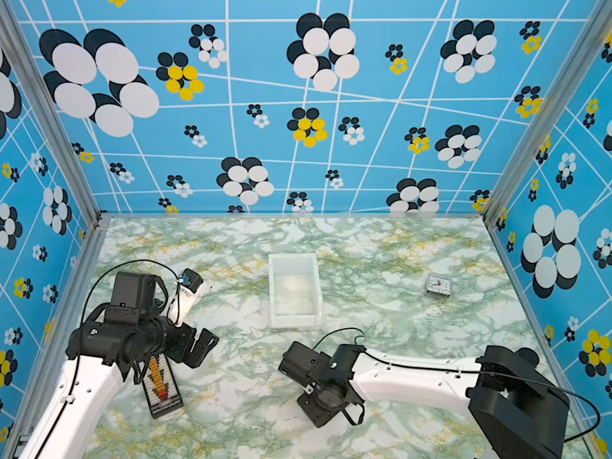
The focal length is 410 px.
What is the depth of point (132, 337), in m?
0.55
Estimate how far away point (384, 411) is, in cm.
86.9
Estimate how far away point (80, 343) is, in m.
0.53
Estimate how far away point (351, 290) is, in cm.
106.3
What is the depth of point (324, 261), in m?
1.12
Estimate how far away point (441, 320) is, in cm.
100.5
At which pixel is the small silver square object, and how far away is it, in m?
(438, 284), 1.042 m
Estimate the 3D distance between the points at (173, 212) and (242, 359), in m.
0.53
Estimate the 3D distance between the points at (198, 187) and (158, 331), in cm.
63.7
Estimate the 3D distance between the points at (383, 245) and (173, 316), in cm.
67.5
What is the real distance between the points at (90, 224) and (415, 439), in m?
1.04
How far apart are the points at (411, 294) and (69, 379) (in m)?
0.82
